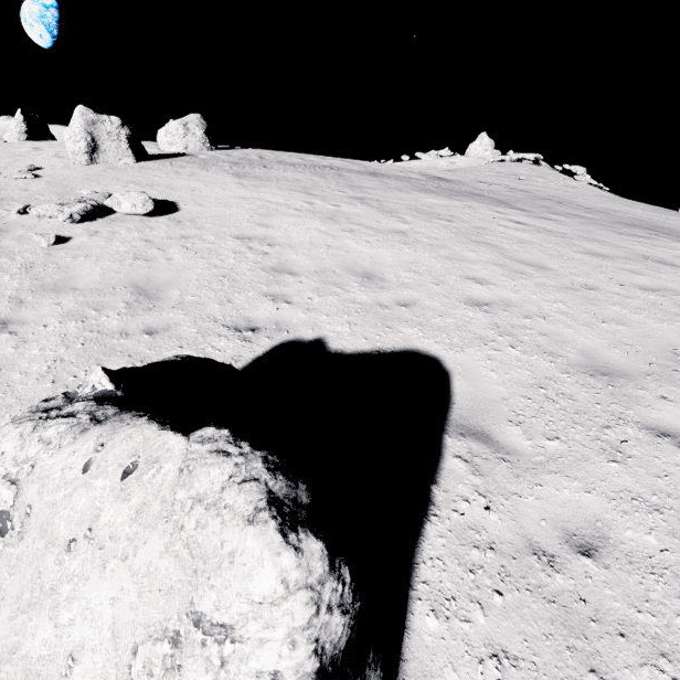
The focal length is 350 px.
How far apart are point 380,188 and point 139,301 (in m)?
11.9

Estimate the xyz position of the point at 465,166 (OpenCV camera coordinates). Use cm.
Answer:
(1343, -1869, 3766)

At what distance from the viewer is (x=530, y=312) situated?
248 inches

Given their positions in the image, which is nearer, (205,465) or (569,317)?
(205,465)

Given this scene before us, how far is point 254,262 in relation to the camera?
767 centimetres

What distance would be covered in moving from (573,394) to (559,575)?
7.94 ft

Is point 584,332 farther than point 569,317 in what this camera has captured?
No

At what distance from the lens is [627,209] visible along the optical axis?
18.2 metres

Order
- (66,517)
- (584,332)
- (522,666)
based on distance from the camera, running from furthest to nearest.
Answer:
(584,332)
(522,666)
(66,517)

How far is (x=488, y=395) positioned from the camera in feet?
14.7

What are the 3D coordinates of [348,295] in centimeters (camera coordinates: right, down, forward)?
(15, -84, 658)

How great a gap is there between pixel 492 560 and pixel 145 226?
10.3 metres

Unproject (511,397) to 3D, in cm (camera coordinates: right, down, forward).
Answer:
(216, 72, 447)

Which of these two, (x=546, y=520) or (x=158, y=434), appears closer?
(x=158, y=434)

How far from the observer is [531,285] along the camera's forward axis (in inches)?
287

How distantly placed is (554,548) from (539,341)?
131 inches

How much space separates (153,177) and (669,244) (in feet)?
62.0

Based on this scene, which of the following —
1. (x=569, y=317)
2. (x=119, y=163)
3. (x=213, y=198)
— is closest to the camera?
(x=569, y=317)

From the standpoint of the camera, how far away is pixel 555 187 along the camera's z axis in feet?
78.9

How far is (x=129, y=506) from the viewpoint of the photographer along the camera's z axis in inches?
56.8

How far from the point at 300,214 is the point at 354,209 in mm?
1975

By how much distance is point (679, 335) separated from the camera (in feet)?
19.4

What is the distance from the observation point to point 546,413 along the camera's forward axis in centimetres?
427
